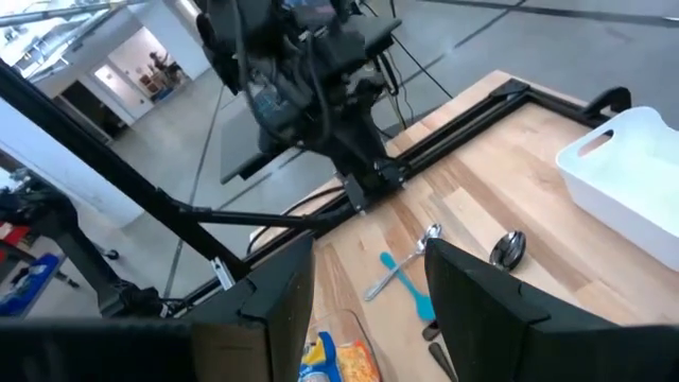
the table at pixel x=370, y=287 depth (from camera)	2.0 ft.
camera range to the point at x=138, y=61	17.7 ft.
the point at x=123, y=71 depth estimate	17.7 ft.
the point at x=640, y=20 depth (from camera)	6.7 ft.
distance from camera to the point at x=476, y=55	9.2 ft.
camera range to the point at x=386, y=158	2.5 ft.
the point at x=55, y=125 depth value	1.8 ft.
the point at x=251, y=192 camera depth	10.0 ft.
